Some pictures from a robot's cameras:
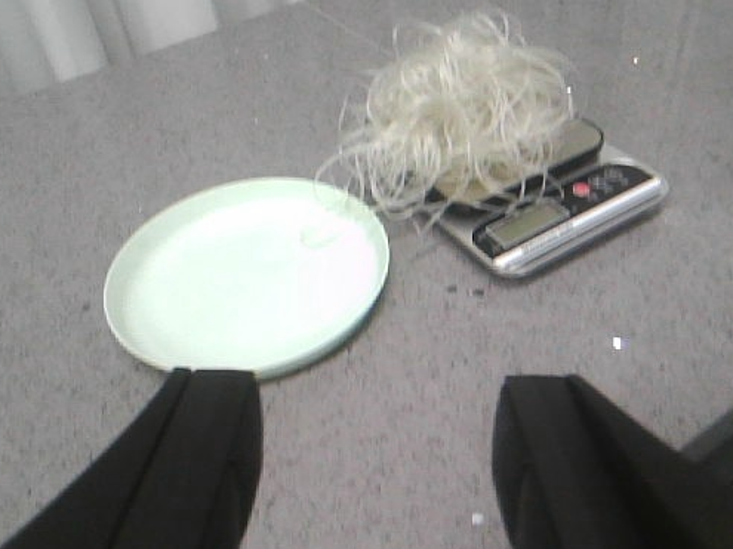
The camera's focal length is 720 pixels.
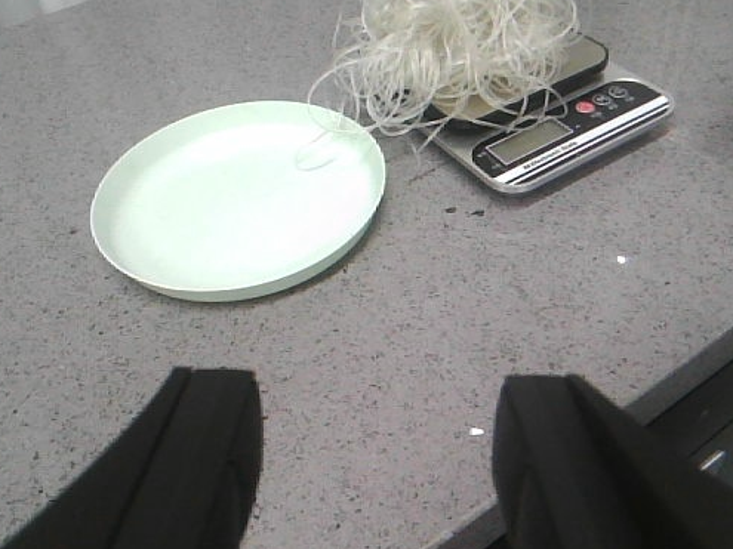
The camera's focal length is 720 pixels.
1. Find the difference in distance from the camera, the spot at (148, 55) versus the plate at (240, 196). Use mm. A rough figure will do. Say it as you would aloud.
One hundred fifty-seven millimetres.
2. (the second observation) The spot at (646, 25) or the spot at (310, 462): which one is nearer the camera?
The spot at (310, 462).
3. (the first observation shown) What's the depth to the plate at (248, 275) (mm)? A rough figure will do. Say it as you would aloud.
Four hundred eighty-two millimetres.
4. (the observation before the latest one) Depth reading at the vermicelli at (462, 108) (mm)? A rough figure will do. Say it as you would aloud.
Four hundred fifty-five millimetres.
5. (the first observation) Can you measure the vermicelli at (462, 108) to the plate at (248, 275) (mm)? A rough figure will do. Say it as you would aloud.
One hundred seventy-seven millimetres.
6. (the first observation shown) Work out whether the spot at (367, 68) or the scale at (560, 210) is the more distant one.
The spot at (367, 68).
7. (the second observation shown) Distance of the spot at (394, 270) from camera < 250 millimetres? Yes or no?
No.
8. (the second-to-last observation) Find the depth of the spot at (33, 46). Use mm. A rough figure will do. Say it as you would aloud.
Seven hundred twenty-three millimetres.
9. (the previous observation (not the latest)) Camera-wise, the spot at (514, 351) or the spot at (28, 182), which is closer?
The spot at (514, 351).
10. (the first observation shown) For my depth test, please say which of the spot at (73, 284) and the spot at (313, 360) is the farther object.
The spot at (73, 284).
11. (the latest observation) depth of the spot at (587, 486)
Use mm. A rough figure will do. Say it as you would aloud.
Eighty-nine millimetres.
